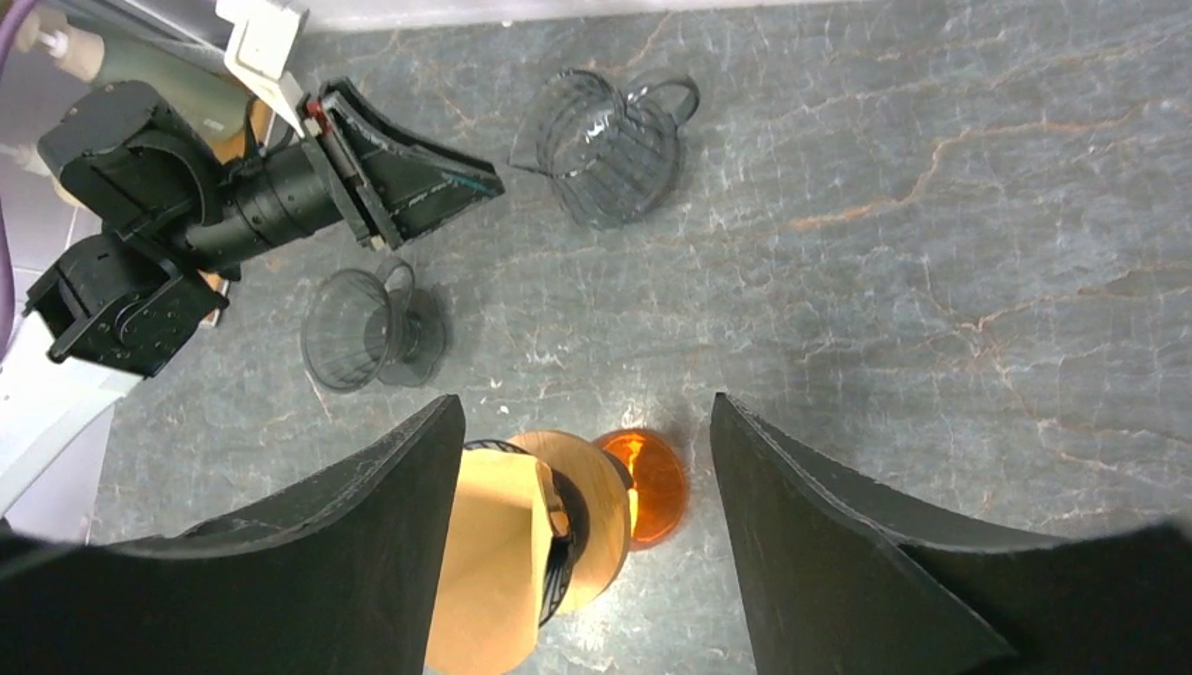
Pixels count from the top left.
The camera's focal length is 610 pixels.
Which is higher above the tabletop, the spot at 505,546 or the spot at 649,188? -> the spot at 505,546
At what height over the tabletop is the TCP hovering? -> approximately 30.8 centimeters
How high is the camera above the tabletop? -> approximately 44.3 centimeters
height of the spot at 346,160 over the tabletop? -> approximately 18.4 centimeters
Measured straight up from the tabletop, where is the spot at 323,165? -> approximately 19.6 centimeters
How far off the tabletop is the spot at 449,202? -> approximately 12.3 centimeters
